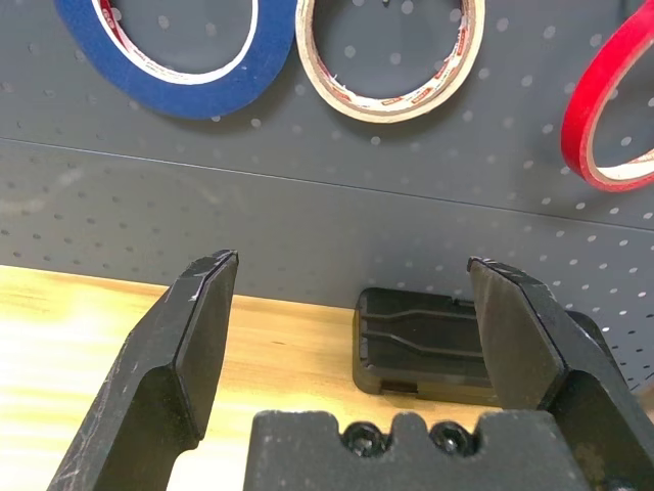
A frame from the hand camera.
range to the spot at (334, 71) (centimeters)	21.9
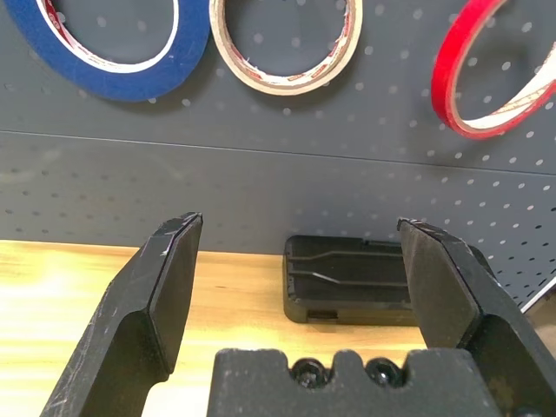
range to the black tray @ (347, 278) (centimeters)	31.1
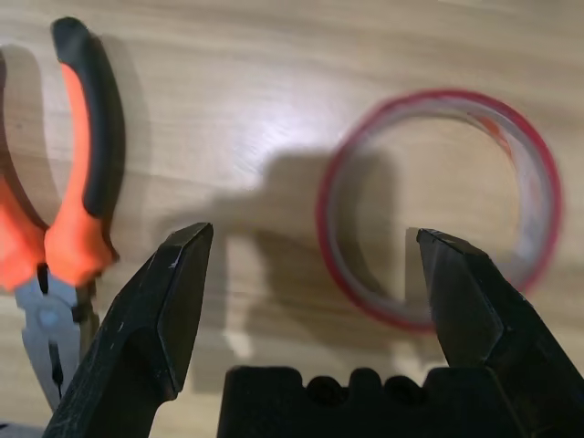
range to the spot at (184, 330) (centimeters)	9.4
